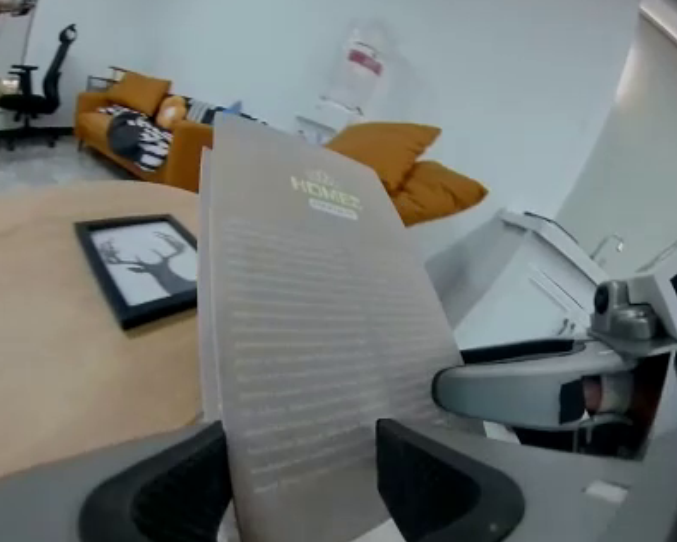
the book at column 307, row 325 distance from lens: 0.102 metres.
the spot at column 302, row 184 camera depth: 0.139 metres.
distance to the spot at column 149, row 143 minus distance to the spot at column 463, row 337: 0.211 metres.
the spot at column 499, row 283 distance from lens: 0.923 metres.
